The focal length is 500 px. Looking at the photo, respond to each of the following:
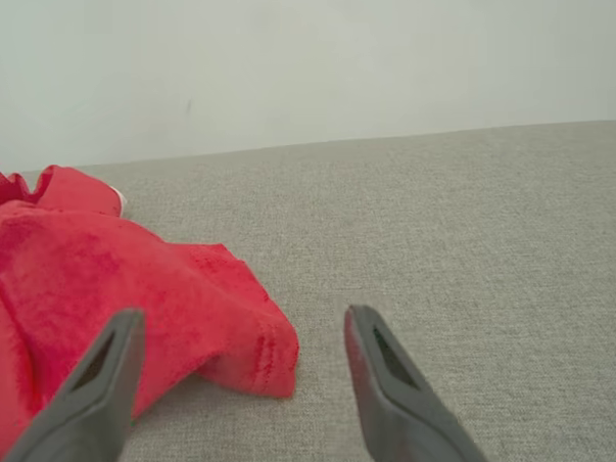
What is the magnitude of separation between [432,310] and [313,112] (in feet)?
1.485

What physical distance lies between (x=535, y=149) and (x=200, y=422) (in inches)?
13.23

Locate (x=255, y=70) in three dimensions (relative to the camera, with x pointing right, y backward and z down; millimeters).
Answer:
(-64, -628, -190)

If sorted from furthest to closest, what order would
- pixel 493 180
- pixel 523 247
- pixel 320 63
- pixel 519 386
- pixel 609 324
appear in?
pixel 320 63, pixel 493 180, pixel 523 247, pixel 609 324, pixel 519 386

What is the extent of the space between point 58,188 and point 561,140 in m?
0.378

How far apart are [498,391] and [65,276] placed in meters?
0.180

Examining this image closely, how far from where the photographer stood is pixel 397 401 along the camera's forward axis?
83 mm

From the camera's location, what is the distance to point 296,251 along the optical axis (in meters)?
0.286

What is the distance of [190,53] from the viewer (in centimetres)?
61.7

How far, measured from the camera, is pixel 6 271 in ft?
0.651

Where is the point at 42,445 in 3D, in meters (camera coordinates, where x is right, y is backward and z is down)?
(-0.041, -0.069, 0.032)

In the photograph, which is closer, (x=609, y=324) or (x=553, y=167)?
(x=609, y=324)

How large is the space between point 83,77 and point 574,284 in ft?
1.935

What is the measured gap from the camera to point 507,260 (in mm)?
271

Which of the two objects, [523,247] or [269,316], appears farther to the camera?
[523,247]

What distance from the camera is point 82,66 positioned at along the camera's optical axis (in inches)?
24.33

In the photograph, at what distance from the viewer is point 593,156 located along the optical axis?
39.3cm

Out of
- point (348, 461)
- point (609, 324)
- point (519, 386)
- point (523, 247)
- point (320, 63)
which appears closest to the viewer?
point (348, 461)

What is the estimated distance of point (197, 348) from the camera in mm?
179

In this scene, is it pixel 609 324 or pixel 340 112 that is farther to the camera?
pixel 340 112

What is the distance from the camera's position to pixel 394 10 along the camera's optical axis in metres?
0.606

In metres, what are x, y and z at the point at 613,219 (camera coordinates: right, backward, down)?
(0.175, -0.305, -0.006)

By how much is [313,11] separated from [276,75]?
78 mm
